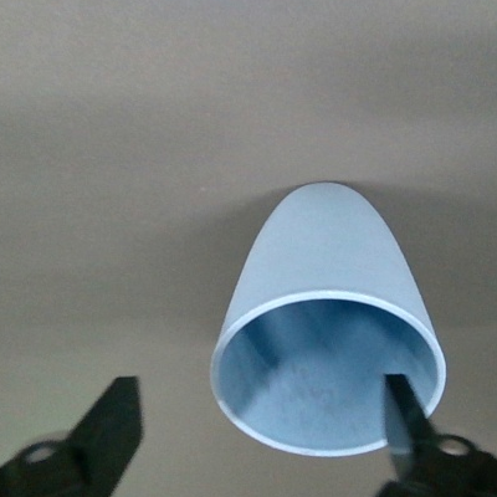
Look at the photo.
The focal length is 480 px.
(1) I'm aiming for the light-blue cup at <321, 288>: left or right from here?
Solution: right
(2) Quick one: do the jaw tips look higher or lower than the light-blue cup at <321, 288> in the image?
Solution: lower
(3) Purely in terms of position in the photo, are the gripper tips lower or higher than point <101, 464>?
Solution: higher
